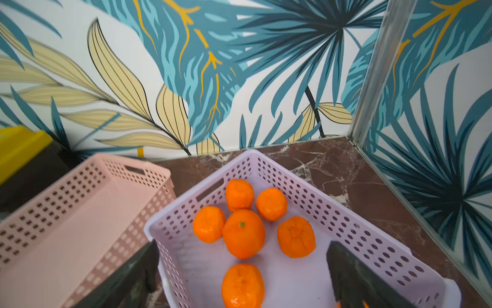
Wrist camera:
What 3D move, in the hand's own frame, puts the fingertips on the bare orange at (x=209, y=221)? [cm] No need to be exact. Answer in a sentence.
Move 6 cm left, 16 cm down and 17 cm forward.

